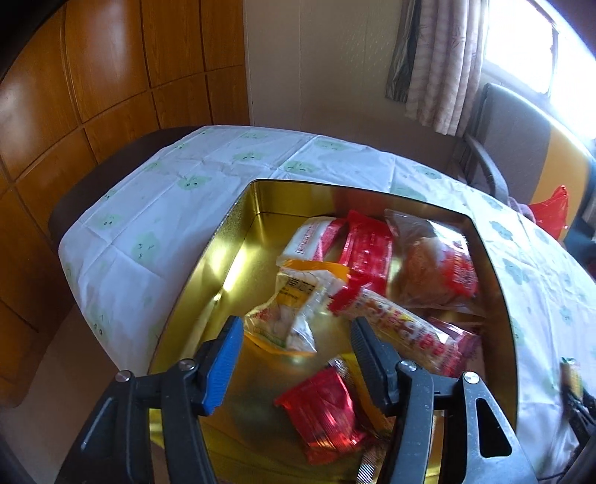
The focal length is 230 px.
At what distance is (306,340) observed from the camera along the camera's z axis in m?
0.137

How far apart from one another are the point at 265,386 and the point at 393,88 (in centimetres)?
136.2

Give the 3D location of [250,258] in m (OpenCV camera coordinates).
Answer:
(-0.048, -0.001, 0.244)

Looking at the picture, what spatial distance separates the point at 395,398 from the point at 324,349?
12.5 centimetres

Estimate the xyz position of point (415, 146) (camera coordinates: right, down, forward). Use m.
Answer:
(0.703, -0.665, 1.093)

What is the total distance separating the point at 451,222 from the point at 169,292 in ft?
1.082

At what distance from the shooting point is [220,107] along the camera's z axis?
3.858 feet

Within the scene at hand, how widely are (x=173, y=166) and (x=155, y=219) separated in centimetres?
17.9

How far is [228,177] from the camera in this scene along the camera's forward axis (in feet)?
1.166

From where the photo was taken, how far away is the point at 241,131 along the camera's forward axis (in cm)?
50.5

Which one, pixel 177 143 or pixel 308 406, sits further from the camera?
pixel 177 143

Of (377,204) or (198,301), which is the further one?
(377,204)

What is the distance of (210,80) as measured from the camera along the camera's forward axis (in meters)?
0.980

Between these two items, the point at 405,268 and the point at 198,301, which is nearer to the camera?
the point at 198,301

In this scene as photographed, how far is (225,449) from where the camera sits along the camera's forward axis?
0.411ft

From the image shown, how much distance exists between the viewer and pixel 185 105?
0.941m

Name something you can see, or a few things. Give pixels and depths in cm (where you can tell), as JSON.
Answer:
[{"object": "long red-and-yellow packet", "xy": [402, 324], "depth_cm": 15.0}, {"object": "gold tin", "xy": [209, 275], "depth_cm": 19.6}, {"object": "clear-and-yellow packet", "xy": [287, 312]}, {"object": "red foil packet", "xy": [320, 406], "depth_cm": 13.3}]

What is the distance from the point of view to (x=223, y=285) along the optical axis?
22.2 cm
